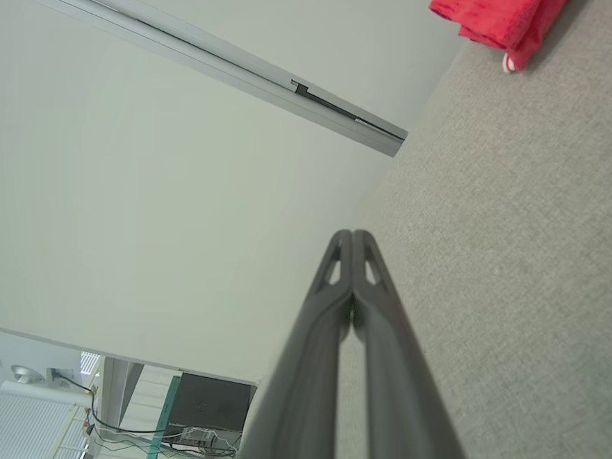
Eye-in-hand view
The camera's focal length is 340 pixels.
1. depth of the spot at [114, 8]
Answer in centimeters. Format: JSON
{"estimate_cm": 60.5}
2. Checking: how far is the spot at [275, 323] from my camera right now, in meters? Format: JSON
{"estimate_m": 1.072}
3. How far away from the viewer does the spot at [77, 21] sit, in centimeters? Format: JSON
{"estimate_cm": 61.4}
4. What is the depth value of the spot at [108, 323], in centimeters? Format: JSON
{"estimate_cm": 108.8}
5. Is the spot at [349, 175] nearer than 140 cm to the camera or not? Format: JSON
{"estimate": true}
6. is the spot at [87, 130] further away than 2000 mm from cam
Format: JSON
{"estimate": false}
